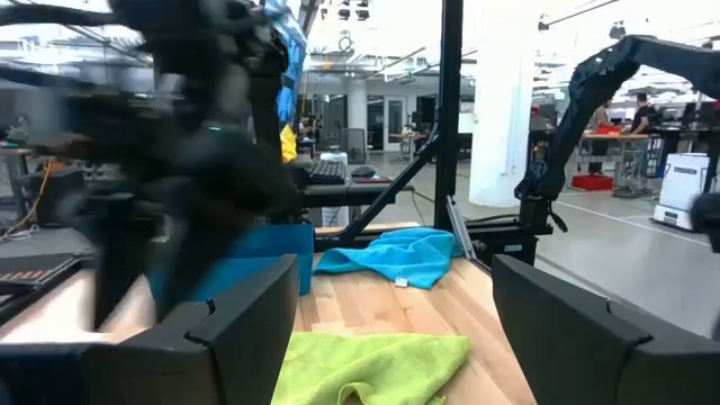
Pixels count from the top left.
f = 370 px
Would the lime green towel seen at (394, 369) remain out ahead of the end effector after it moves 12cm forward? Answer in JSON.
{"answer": true}
